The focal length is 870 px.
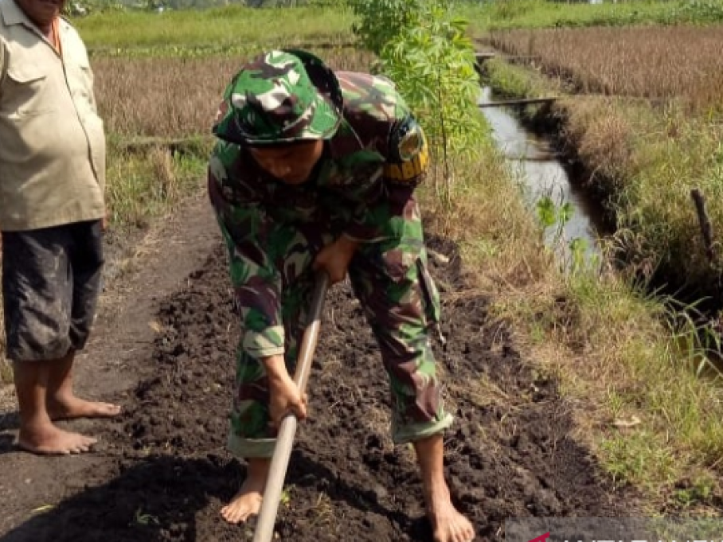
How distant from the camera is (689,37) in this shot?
18146mm

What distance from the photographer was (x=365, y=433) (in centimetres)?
324

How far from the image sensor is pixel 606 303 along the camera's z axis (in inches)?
176

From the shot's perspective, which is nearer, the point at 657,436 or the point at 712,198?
the point at 657,436

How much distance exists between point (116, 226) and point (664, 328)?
3.78m

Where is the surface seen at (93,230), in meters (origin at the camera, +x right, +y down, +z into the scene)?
(-0.99, -0.15, 3.17)

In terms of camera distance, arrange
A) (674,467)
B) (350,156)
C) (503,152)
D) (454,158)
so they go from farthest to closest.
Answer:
(503,152), (454,158), (674,467), (350,156)

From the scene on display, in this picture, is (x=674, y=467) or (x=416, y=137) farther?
(x=674, y=467)

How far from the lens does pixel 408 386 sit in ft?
8.12

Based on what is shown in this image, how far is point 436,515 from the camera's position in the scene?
2560 millimetres

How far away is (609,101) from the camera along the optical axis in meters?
10.2

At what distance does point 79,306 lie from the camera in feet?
10.6

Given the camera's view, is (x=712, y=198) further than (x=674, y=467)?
Yes

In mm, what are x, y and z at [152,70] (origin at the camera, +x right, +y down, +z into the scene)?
(-3355, -3221, 13795)

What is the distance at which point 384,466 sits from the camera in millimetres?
2990

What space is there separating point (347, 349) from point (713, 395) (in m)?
1.63

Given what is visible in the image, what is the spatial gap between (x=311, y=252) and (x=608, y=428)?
57.6 inches

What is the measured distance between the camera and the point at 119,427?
3.43 metres

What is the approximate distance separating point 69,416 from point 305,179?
5.93 ft

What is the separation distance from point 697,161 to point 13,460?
5.30m

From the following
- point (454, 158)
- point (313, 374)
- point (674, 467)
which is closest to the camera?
point (674, 467)

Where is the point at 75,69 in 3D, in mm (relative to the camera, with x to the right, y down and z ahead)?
(-1019, -717, 3054)

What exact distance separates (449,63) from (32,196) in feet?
10.4
